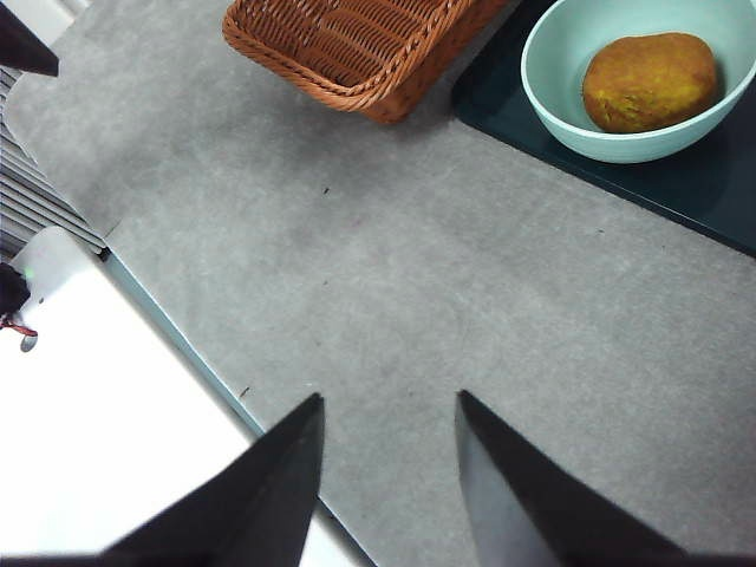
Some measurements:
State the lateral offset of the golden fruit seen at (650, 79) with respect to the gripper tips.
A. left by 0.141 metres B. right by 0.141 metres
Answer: B
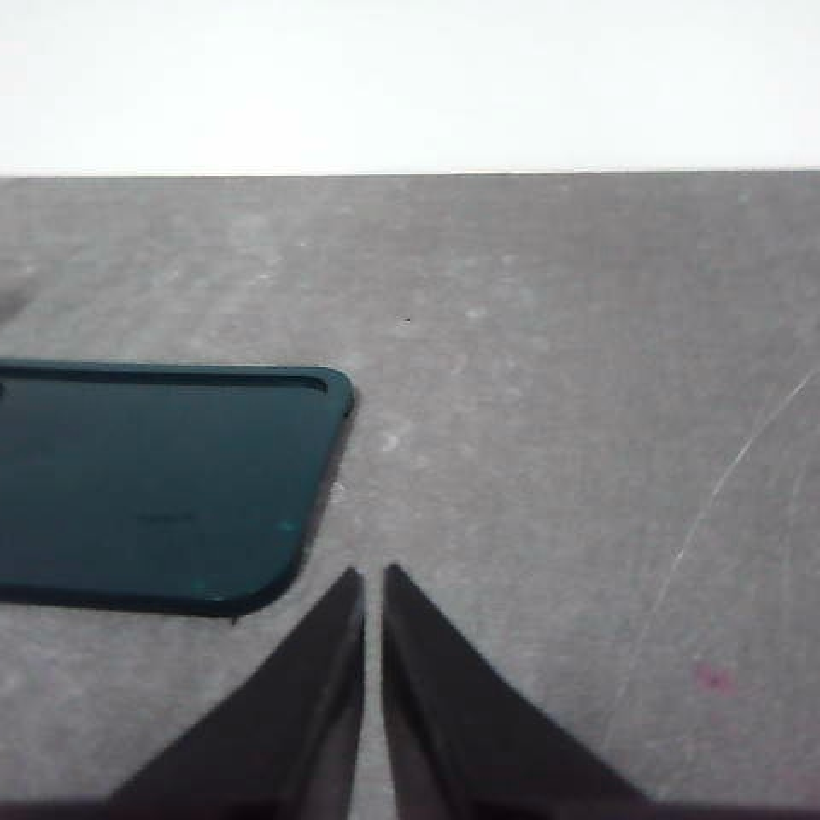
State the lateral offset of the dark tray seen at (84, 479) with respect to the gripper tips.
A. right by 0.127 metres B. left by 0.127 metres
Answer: B
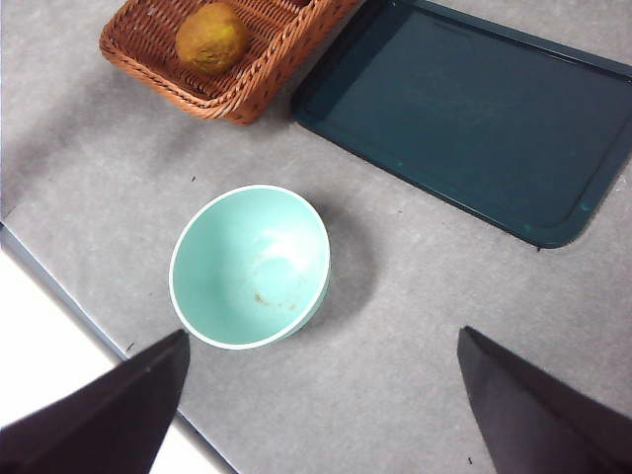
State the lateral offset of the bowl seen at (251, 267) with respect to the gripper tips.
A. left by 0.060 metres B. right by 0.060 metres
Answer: A
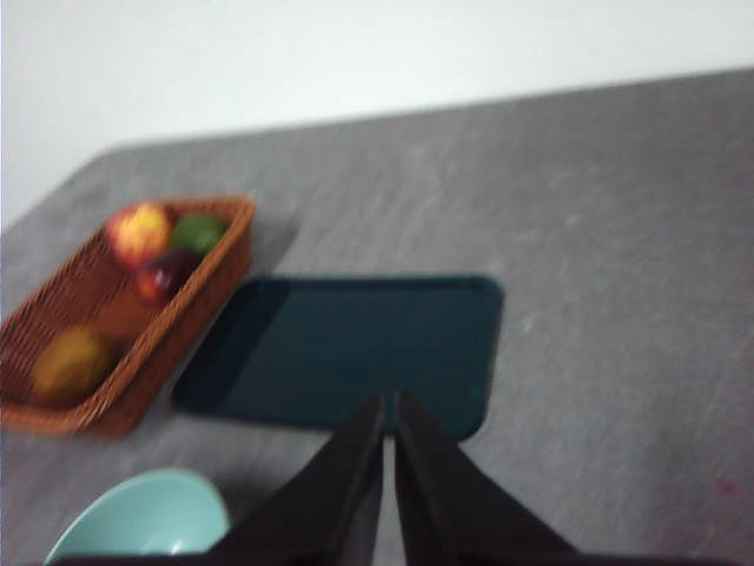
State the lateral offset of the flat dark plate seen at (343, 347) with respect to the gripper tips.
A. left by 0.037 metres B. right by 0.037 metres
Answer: A
